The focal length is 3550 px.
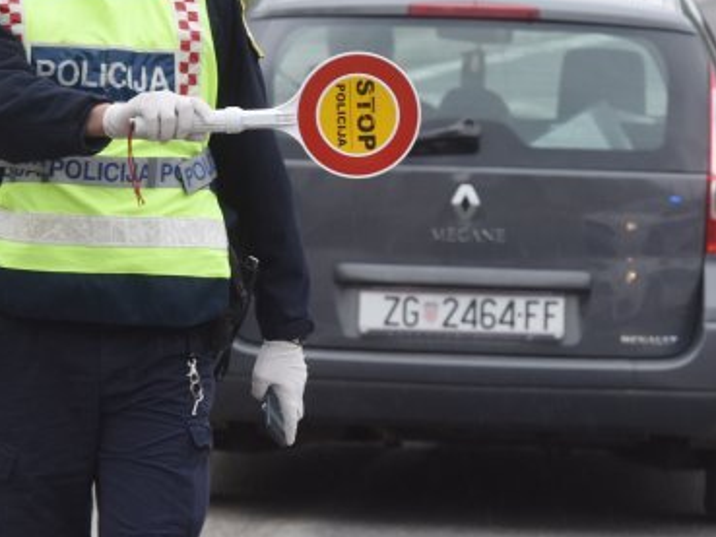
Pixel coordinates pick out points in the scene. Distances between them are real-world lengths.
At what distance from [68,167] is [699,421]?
3.90 meters

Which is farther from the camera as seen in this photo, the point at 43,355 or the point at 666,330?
the point at 666,330

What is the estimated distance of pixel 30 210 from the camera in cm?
539

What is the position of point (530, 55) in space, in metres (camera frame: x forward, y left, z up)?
(9.29, -0.45, 0.56)

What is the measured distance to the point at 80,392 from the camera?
5.36 metres

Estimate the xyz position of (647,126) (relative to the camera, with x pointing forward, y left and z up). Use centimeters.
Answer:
(916, -75, 37)

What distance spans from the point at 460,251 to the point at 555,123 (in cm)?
44

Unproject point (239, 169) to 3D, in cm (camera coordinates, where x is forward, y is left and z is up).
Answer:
(551, 18, 15)

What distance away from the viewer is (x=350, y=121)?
16.9ft

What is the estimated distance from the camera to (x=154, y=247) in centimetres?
534

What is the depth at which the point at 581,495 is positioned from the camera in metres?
9.84

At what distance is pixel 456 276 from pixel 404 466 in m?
1.38

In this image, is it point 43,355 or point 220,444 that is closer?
point 43,355

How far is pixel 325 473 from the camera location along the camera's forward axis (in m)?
10.1

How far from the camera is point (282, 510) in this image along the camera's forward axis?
9.42 metres

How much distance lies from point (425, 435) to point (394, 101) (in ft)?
13.3

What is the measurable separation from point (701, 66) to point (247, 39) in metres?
3.95

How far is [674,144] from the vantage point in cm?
912

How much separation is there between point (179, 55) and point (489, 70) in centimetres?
397

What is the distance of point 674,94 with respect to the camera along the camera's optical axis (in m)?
9.20
